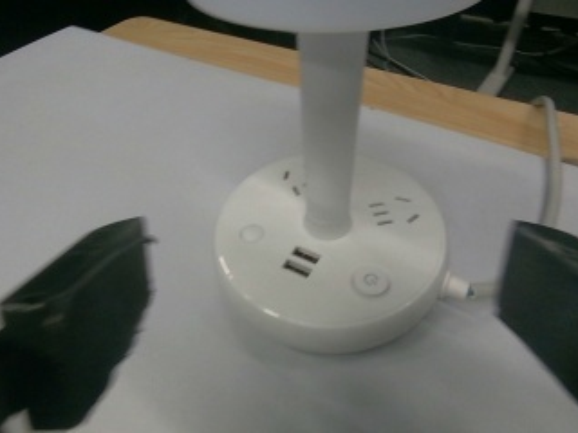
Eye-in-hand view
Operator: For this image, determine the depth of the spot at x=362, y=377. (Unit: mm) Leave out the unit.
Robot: 175
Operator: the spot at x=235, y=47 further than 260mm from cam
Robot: Yes.
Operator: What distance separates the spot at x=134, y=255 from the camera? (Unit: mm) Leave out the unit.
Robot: 75
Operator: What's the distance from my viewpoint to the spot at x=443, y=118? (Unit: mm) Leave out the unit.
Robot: 341
